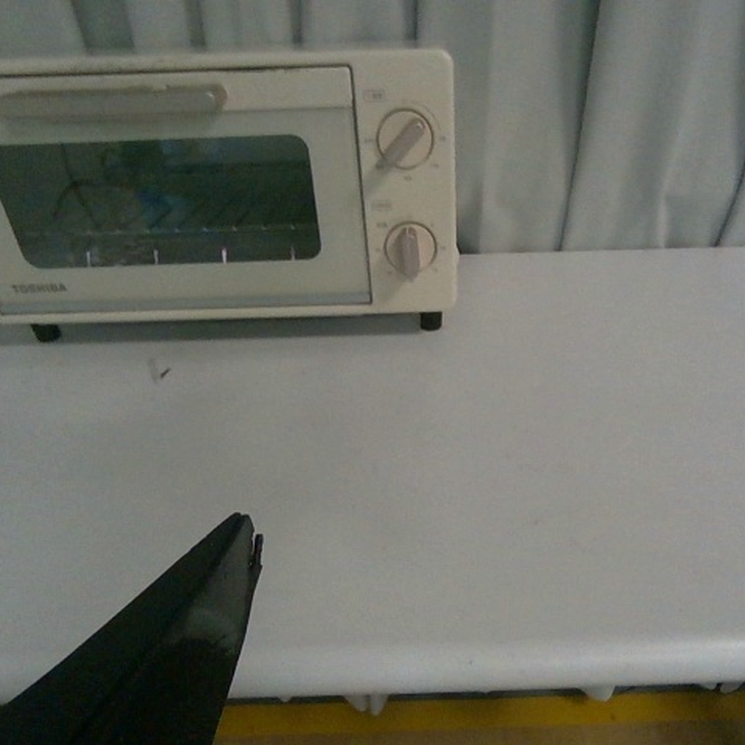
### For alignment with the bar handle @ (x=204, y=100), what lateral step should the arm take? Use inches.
left by 6.6

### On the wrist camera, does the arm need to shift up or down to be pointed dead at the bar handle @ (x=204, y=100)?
up

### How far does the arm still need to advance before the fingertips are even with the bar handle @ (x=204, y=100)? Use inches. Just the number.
15.8

